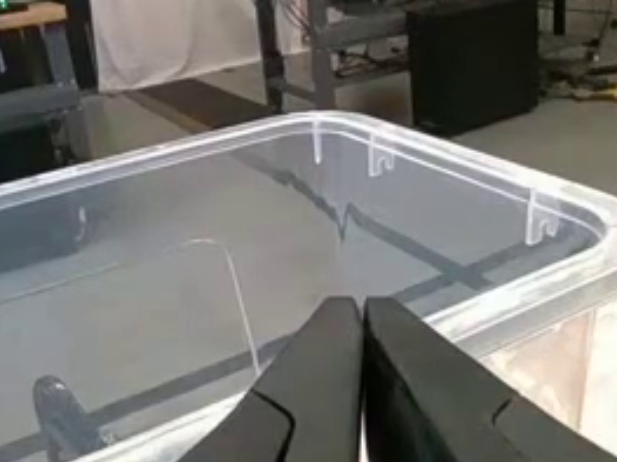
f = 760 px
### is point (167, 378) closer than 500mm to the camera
yep

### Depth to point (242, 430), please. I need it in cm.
6.7cm

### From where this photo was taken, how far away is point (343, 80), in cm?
403.5cm

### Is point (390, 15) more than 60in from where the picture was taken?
yep

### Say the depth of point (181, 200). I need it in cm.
31.0cm

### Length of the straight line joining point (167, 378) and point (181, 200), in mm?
74mm

